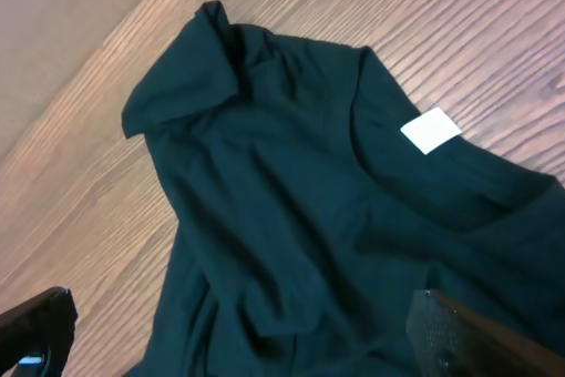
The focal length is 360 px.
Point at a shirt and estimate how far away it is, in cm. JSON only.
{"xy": [312, 200], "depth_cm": 32.1}
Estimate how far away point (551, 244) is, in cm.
23.9
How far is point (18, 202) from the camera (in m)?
0.495
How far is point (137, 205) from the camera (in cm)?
40.6
